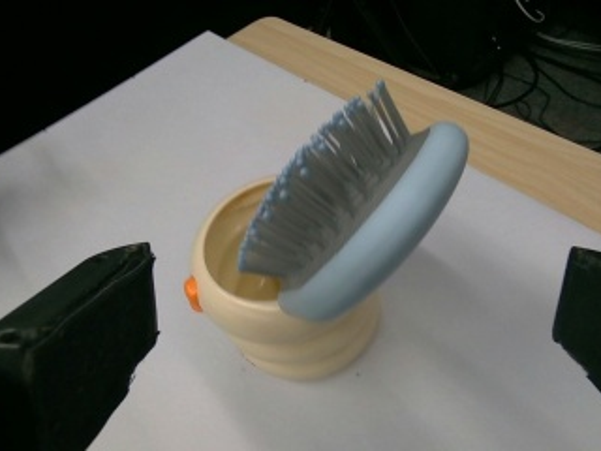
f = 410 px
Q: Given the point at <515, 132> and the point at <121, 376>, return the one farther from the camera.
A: The point at <515, 132>
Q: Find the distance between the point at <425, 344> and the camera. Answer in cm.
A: Roughly 26.5 centimetres
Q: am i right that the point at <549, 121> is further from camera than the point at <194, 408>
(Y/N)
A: Y
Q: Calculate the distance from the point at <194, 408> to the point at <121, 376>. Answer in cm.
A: Roughly 22.0 centimetres
